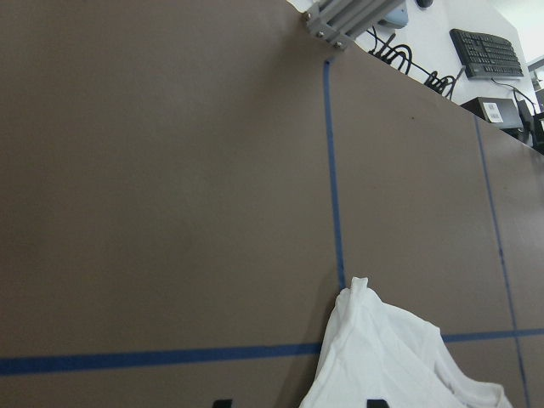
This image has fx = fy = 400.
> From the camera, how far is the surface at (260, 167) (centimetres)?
38.5
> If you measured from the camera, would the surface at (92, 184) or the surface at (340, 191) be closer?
surface at (92, 184)
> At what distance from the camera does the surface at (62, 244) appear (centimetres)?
26.0
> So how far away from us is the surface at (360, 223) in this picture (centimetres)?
45.6
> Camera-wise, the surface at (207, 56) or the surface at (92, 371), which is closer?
surface at (92, 371)
